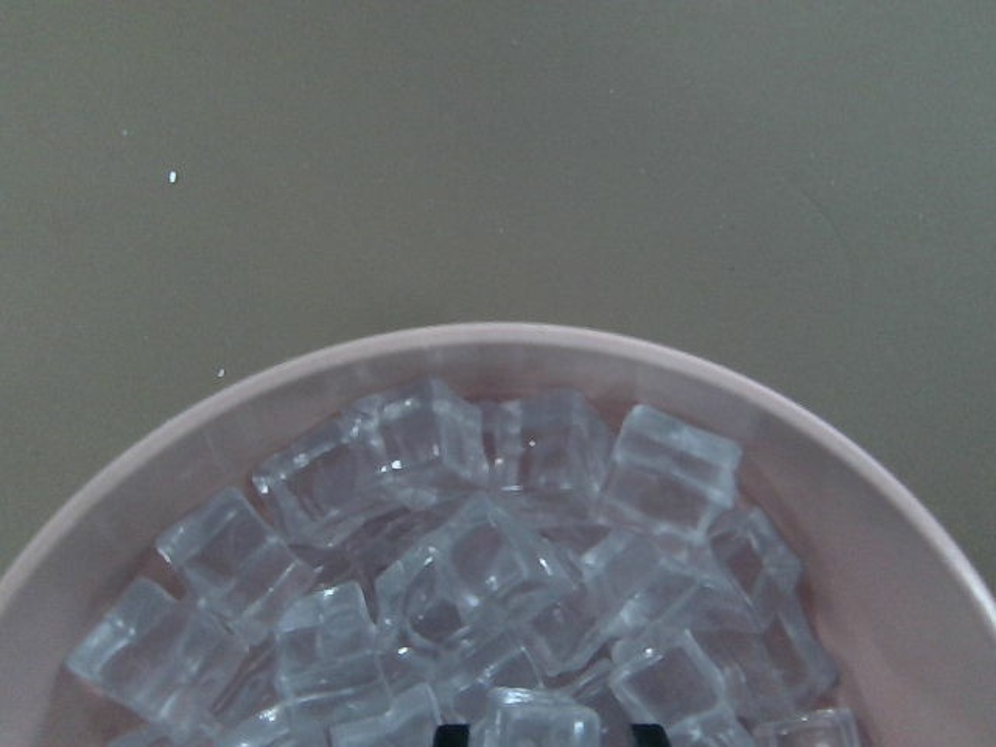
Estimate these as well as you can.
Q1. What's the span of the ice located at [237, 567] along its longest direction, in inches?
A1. 1.2 in

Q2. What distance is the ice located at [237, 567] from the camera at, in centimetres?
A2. 15.5 cm

